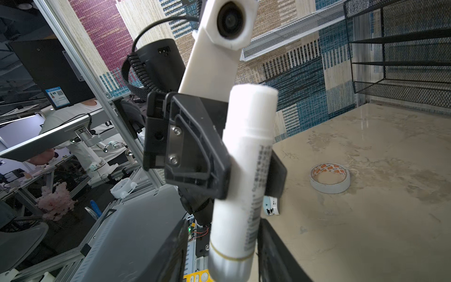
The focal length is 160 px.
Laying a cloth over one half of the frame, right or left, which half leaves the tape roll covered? right
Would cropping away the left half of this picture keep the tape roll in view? yes
